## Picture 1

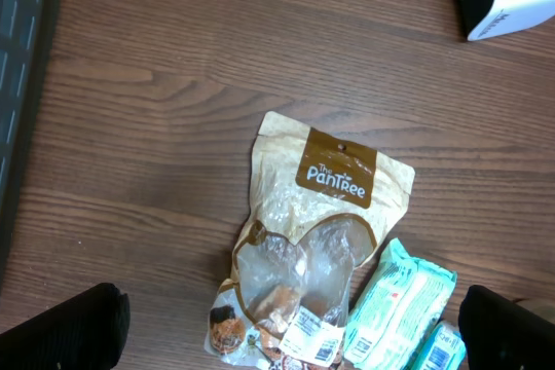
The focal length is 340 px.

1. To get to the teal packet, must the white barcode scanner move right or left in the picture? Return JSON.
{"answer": "left"}
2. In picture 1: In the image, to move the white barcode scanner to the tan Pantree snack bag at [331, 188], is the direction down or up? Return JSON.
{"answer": "down"}
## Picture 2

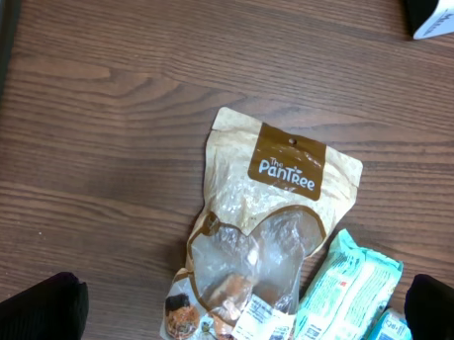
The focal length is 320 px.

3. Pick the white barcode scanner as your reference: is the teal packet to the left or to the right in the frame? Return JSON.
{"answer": "left"}
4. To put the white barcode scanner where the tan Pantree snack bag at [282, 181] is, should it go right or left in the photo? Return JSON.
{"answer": "left"}
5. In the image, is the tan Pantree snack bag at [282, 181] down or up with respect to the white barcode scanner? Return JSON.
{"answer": "down"}
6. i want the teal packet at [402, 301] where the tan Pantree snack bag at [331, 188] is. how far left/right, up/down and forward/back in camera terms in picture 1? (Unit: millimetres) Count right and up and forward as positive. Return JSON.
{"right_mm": -67, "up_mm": 103, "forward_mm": -17}
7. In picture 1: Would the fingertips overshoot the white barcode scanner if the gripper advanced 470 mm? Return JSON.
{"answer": true}
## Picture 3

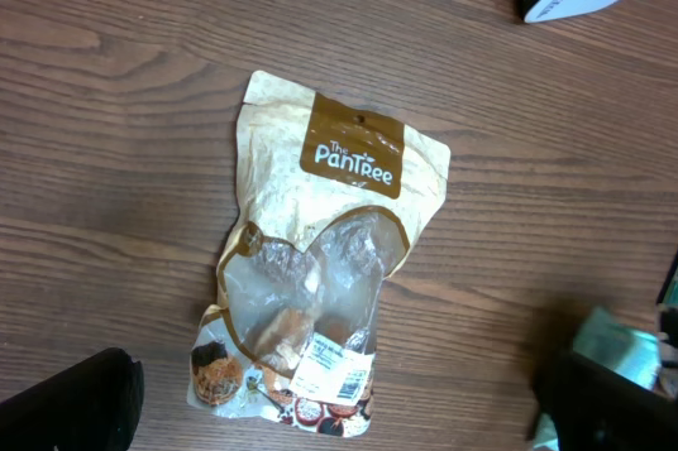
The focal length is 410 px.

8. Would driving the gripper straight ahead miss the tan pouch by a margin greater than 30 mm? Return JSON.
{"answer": false}
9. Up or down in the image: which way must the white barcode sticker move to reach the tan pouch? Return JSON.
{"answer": "up"}
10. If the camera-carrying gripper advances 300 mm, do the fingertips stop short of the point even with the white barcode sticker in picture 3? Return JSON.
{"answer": false}
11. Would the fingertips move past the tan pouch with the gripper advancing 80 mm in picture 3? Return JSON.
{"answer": false}
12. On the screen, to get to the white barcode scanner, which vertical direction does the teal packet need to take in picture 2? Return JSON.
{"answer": "up"}
